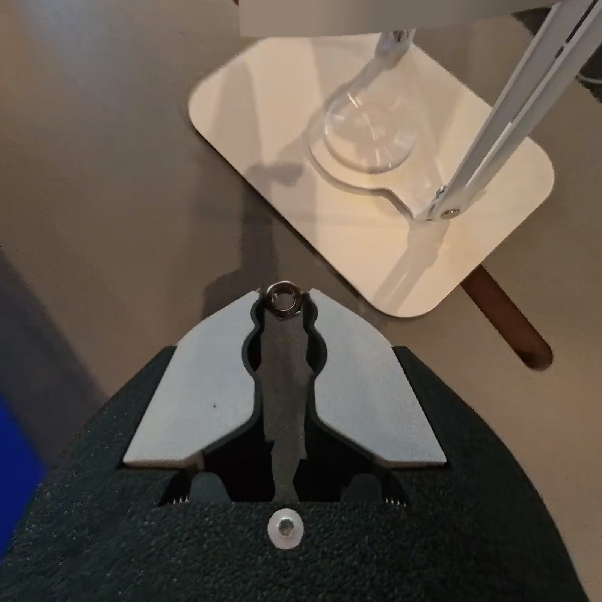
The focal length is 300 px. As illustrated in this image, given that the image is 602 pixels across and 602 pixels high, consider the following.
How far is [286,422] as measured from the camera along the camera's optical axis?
0.576 ft

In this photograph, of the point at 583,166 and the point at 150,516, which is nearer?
the point at 150,516

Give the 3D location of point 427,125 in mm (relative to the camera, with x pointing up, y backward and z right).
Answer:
(122, -228, 89)

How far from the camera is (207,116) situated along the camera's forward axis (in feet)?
0.73

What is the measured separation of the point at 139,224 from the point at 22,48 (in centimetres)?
17.7

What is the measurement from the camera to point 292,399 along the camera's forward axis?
179 millimetres

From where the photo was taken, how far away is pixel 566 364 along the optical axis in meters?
0.19

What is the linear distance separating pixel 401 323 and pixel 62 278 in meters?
0.22

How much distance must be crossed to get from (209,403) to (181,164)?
19.8cm

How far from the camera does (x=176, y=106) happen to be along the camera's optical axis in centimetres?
22.9

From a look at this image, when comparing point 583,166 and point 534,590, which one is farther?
point 583,166

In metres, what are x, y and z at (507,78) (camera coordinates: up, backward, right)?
(0.167, -0.250, 0.155)

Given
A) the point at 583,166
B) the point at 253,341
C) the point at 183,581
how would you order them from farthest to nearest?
the point at 583,166
the point at 253,341
the point at 183,581

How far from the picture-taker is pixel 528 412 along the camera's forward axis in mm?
185

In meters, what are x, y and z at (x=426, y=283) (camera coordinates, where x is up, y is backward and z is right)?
(0.010, -0.198, 0.079)

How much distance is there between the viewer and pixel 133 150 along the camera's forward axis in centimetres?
21.7

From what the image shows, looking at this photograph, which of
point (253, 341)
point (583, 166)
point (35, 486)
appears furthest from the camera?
point (583, 166)

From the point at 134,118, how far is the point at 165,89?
3.2 centimetres

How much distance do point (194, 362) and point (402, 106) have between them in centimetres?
23.0

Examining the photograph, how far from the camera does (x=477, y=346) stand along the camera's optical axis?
19.4 cm

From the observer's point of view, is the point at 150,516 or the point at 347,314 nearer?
the point at 150,516

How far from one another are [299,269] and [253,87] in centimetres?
14.3

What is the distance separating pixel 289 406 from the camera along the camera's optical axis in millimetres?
178
